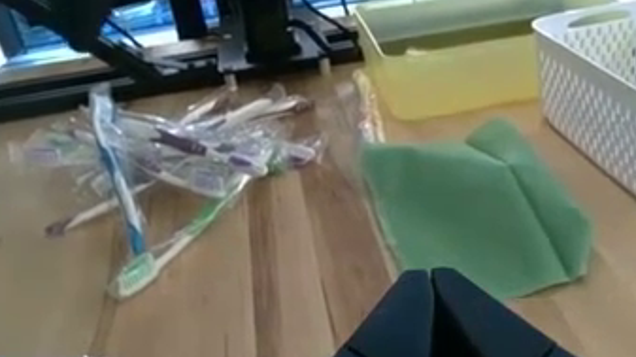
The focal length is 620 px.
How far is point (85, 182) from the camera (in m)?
0.512
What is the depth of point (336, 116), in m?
0.590
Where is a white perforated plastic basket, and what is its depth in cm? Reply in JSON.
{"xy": [635, 53], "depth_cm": 56.3}
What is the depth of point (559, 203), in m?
0.399
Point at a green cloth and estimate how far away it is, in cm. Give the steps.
Location: (478, 214)
Endpoints: (383, 231), (569, 197)
Span in the image = √((569 − 383)² + (231 − 197)²) = 189 px
Real span ≈ 12.6 cm
Distance from the camera = focal length × real span / span in the image = 620 × 12.6 / 189 = 41.3 cm
